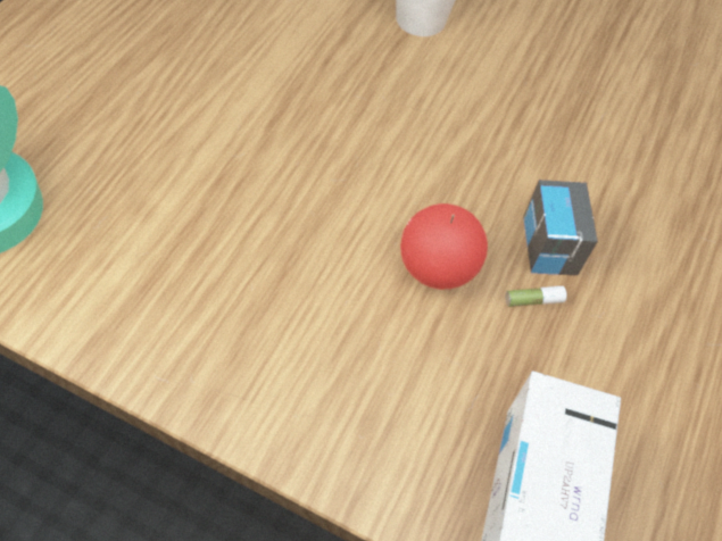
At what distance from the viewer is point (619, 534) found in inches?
23.89

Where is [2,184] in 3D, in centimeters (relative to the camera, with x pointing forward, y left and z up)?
(67.3, 30.3, 7.3)

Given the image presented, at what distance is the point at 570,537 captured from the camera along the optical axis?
0.526 m

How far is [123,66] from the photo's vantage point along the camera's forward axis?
0.826 meters

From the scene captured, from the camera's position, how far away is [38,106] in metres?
0.786

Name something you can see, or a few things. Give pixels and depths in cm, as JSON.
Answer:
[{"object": "box", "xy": [559, 227], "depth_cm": 69.0}, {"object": "battery", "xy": [534, 296], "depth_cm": 70.0}]

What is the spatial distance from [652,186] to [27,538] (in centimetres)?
112.5

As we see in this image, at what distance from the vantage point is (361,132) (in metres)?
0.804

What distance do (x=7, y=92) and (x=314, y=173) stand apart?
0.280 m

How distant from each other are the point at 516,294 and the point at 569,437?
16.4 cm

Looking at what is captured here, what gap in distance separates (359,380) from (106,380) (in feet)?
0.665

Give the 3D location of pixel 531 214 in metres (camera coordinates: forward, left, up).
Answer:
(0.735, -0.153, 0.051)

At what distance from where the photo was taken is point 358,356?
0.668 metres

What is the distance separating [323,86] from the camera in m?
0.834

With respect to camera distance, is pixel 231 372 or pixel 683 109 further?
pixel 683 109

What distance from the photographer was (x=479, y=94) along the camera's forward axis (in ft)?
2.779
